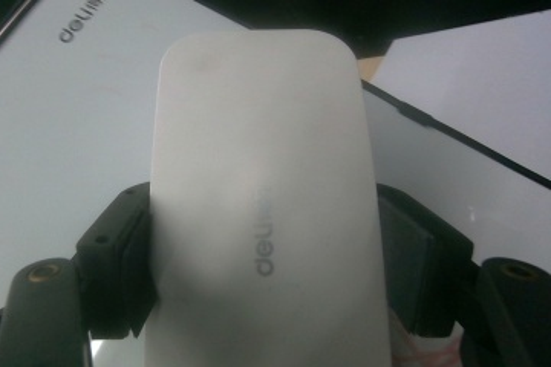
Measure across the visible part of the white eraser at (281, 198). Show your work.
Real span ~ 5.9 cm
Edge pixels: (150, 198), (377, 198)
Span in pixels = 377 - 150 = 227 px
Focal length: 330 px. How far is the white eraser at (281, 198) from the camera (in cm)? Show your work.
Distance = focal length * real span / span in pixels = 330 * 5.9 / 227 = 8.6 cm
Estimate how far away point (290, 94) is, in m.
0.09
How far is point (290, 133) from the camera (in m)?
0.09
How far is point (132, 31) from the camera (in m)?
0.13
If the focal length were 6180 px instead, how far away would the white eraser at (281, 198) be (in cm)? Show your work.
Distance = focal length * real span / span in pixels = 6180 * 5.9 / 227 = 160.6 cm
